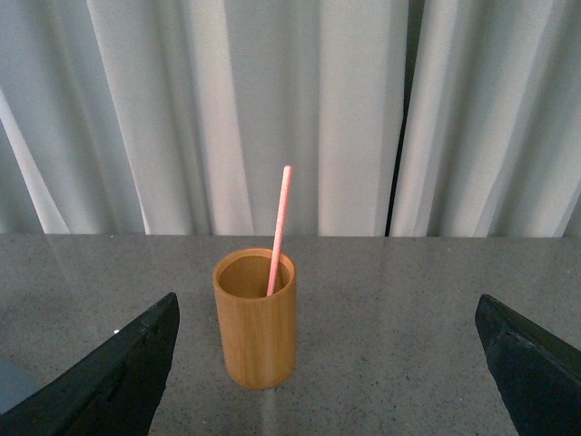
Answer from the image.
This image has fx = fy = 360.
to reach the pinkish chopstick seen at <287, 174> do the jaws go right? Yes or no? no
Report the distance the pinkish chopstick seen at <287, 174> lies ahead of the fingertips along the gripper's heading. about 26.0 cm
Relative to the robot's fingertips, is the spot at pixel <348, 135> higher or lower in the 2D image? higher
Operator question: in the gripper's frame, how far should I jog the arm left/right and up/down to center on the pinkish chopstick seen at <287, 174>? 1.3 cm left and 7.0 cm down
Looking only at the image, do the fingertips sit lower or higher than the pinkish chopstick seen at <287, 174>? lower
